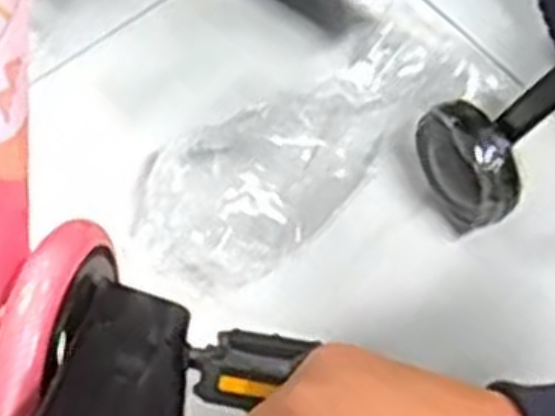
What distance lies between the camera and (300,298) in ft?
3.04

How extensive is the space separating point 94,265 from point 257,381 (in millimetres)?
159

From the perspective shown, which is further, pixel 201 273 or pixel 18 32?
pixel 201 273

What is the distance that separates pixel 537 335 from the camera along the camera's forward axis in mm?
965

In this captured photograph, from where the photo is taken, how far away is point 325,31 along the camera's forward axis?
42.96 inches

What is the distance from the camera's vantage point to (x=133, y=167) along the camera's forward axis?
991mm

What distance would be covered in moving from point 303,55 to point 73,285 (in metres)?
0.46

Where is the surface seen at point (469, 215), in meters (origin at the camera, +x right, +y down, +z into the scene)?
(0.159, 0.007, 0.949)

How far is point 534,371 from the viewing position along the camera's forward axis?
95.5 centimetres

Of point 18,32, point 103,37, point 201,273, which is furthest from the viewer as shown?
point 103,37

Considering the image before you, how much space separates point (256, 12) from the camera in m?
1.05

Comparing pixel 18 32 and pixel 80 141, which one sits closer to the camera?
pixel 18 32

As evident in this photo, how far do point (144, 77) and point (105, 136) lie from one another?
0.217 feet

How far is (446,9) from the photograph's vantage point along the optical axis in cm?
106.7

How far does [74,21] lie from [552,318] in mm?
499

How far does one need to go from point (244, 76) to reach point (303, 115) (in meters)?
0.08

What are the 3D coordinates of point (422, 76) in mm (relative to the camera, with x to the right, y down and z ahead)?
(127, -115, 1011)

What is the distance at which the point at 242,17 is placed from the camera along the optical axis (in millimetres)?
1043

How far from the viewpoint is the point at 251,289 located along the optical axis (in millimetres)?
926

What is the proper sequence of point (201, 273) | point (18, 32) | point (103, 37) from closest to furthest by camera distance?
1. point (18, 32)
2. point (201, 273)
3. point (103, 37)

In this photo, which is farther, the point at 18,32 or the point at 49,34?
the point at 49,34

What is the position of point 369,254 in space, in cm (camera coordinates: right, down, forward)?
(7.8, 4.0, 96.3)

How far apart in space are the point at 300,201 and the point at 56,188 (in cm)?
21.5
